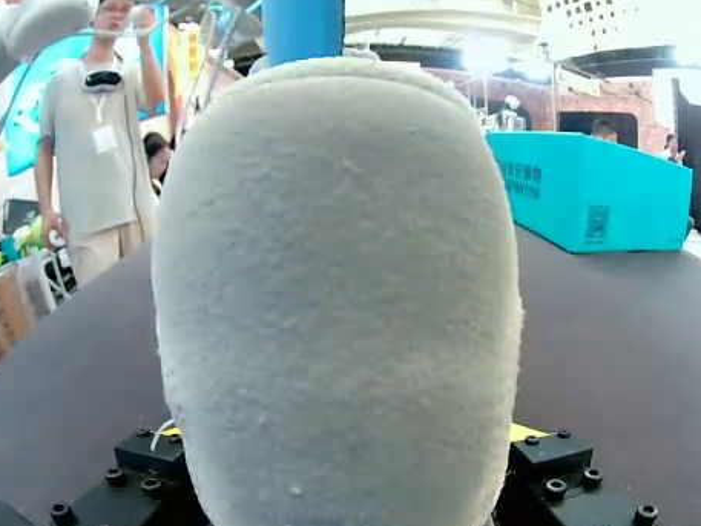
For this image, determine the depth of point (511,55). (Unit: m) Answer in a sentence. Point (511,55) appears at a camera distance of 4.416 metres.
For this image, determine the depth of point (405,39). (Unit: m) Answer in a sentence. Point (405,39) appears at a camera distance of 4.877 metres.
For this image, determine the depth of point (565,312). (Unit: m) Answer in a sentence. Point (565,312) appears at a camera distance of 0.204 metres.
